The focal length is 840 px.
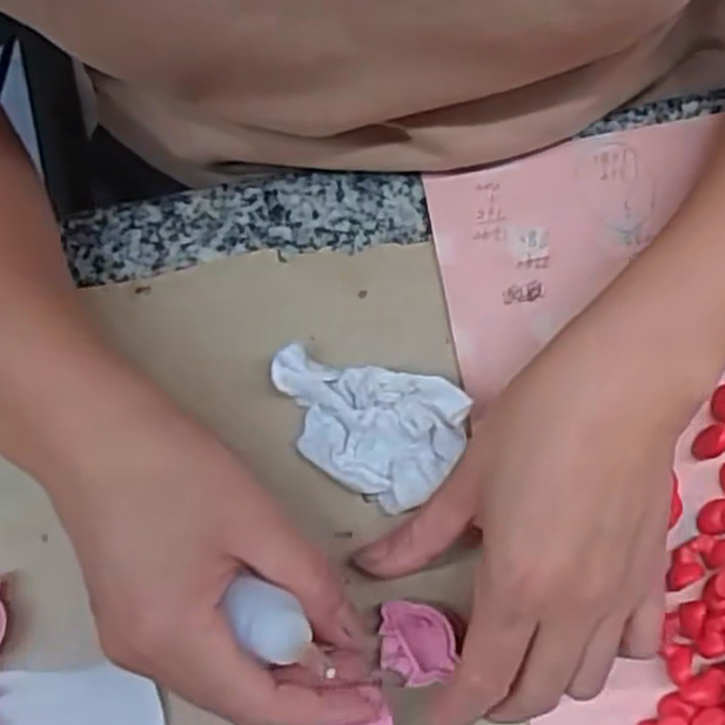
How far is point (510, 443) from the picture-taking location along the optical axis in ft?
0.93

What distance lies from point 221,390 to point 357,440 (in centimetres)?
6.2

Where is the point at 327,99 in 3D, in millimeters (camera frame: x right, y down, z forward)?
(-12, -98, 315)

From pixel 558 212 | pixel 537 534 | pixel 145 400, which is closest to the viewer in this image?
pixel 537 534

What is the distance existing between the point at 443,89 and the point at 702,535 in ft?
0.66

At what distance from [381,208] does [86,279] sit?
0.425 feet

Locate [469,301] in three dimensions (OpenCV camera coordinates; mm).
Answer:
(46, -26, 356)

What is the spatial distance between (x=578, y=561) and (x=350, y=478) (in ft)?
0.35

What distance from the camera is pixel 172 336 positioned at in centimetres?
37.4

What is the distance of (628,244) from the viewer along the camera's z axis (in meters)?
0.35

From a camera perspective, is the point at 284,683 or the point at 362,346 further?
the point at 362,346

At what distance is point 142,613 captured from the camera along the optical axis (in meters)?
0.28

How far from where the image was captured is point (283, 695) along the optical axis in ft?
0.96

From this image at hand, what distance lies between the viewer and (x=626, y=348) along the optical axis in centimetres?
27.2

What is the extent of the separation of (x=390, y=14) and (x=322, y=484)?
184 millimetres

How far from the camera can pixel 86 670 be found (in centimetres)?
36.4

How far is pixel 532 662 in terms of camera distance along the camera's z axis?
0.28 metres

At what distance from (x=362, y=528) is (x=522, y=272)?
0.13 m

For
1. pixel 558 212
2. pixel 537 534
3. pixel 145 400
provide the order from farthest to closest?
1. pixel 558 212
2. pixel 145 400
3. pixel 537 534

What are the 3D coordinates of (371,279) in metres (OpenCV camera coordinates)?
(0.005, -0.036, 0.367)

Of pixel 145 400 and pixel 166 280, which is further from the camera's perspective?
pixel 166 280

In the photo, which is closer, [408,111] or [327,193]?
[408,111]

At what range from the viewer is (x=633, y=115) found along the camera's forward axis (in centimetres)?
36.1
